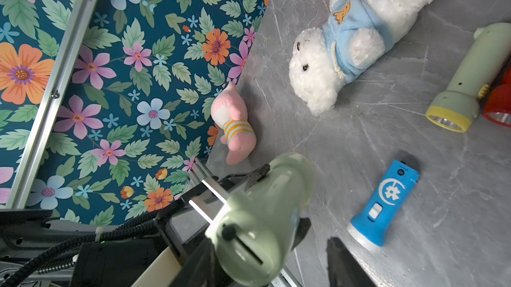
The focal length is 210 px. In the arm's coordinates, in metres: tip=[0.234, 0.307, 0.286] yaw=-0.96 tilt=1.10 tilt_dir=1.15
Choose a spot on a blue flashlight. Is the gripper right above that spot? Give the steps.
Blue flashlight: pixel (369, 224)
Spot straight below the gripper: (266, 249)
Offset right in the picture ≈ -0.042 m (measured parallel to the ground, though from here the point appears right of the landing spot)
Offset up in the picture ≈ 0.012 m
Picture right, in the arm's axes = (cos(yaw), sin(yaw)) = (cos(-0.96), sin(-0.96)) = (0.574, -0.819)
Picture up, in the arm's axes = (-sin(yaw), cos(yaw)) = (0.819, 0.574)
Move = offset right × picture right + offset up × picture up = -0.042 × (0.574, -0.819) + 0.012 × (0.819, 0.574) = (-0.014, 0.041) m
Goal = tip + move = (0.234, 0.307) + (-0.014, 0.041) = (0.220, 0.348) m
Length of the move = √((-0.014)² + 0.041²) = 0.043 m
Lined up (within 0.02 m)? 0.043 ≥ 0.02, so no
